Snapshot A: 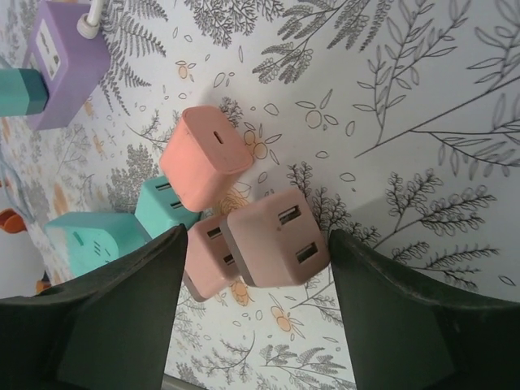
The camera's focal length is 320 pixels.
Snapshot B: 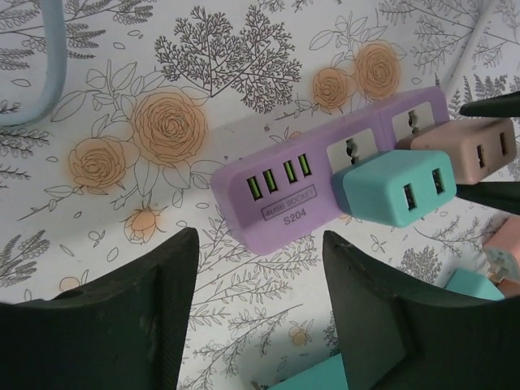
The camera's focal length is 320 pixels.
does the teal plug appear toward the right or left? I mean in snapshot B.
right
